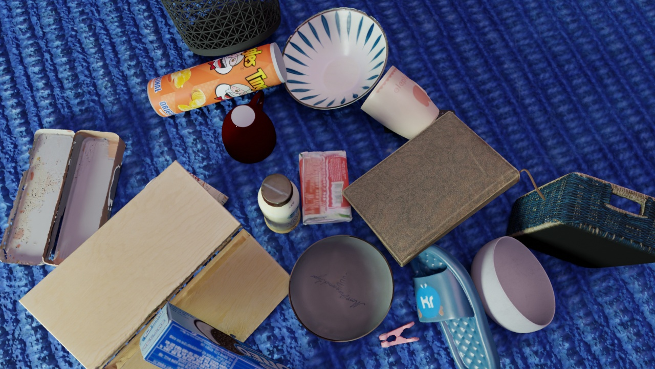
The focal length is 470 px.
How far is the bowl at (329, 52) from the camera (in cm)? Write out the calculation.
Edges: (283, 58), (387, 58)
Actual size across the view ≈ 17.1 cm
Size in the image = 387 − 283 = 104 px
Depth = focal length × actual size ÷ size in the image = 470 × 17.1 ÷ 104 = 77.3 cm
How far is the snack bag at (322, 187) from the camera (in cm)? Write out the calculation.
Edges: (325, 151), (325, 223)
Actual size across the view ≈ 11.3 cm
Size in the image = 223 − 151 = 72 px
Depth = focal length × actual size ÷ size in the image = 470 × 11.3 ÷ 72 = 73.8 cm
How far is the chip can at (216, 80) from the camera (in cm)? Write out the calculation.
Edges: (149, 101), (283, 59)
Actual size across the view ≈ 22.1 cm
Size in the image = √((283 − 149)² + (101 − 59)²) = 140 px
Depth = focal length × actual size ÷ size in the image = 470 × 22.1 ÷ 140 = 74.2 cm
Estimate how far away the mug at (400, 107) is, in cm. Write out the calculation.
Edges: (375, 86), (428, 126)
Actual size across the view ≈ 10.6 cm
Size in the image = √((428 − 375)² + (126 − 86)²) = 66 px
Depth = focal length × actual size ÷ size in the image = 470 × 10.6 ÷ 66 = 75.5 cm
